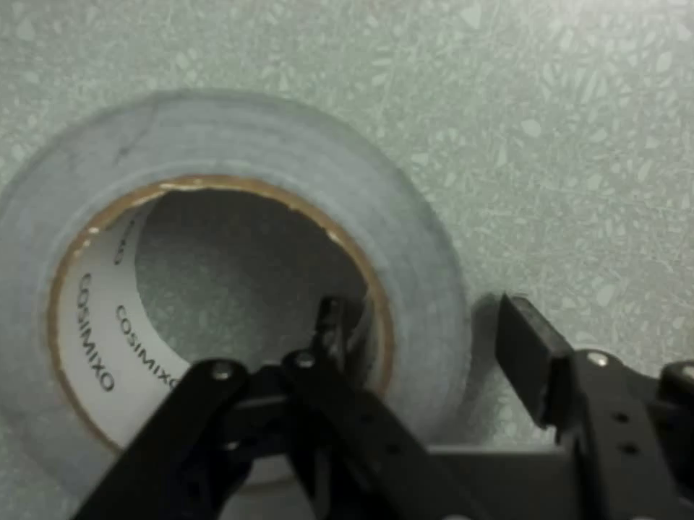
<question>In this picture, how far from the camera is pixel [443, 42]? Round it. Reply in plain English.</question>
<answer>The camera is separated from pixel [443, 42] by 15cm.</answer>
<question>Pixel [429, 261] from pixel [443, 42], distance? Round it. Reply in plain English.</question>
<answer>In the real scene, pixel [429, 261] and pixel [443, 42] are separated by 7cm, point to point.</answer>
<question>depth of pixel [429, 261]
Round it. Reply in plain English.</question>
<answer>The estimated depth of pixel [429, 261] from the camera is 13cm.</answer>
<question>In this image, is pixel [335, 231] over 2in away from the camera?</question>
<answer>yep</answer>
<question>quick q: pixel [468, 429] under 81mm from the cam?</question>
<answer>nope</answer>
